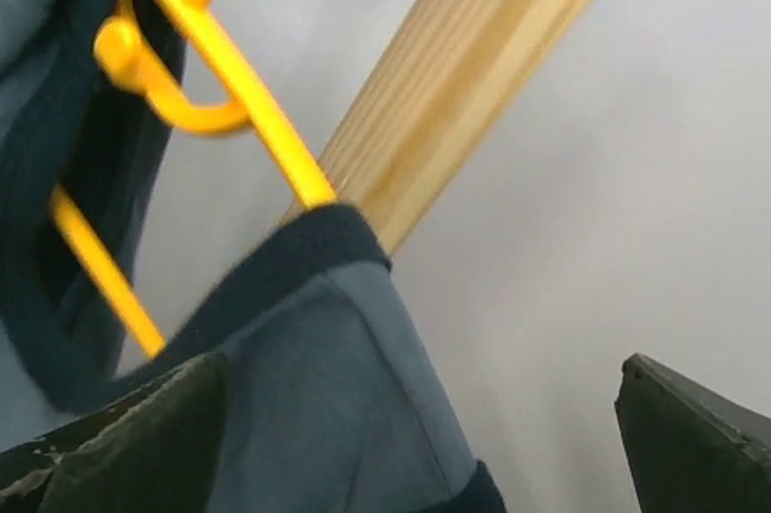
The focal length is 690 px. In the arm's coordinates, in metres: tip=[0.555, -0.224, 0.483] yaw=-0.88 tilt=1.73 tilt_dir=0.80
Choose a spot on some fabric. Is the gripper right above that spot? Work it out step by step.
Fabric: at (351, 487)
Going straight down, the gripper lands at: (417, 370)
Gap right in the picture ≈ -0.001 m
Gap up in the picture ≈ -0.015 m
Picture right, in the arm's axes = (cos(yaw), sin(yaw)) = (cos(-0.88), sin(-0.88)) = (0.637, -0.771)
Picture up, in the arm's axes = (-sin(yaw), cos(yaw)) = (0.771, 0.637)
Move = gap right · picture right + gap up · picture up = -0.001 · (0.637, -0.771) + (-0.015) · (0.771, 0.637) = (-0.012, -0.009) m
Target = tip + move = (0.555, -0.224) + (-0.012, -0.009) = (0.543, -0.233) m
Distance to move = √((-0.012)² + (-0.009)²) = 0.015 m
Lined up (within 0.02 m)? 0.015 < 0.02, so yes
